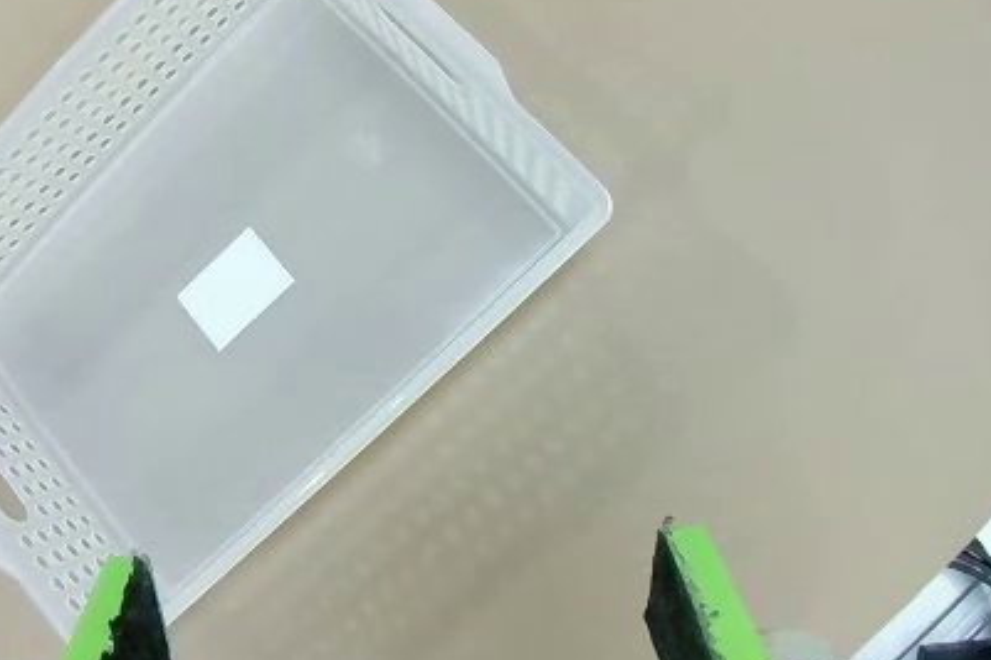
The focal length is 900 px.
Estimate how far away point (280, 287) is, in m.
0.41
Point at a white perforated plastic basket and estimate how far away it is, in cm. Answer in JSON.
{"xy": [273, 194], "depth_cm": 41.9}
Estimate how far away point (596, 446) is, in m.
0.38
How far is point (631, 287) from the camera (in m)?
0.38
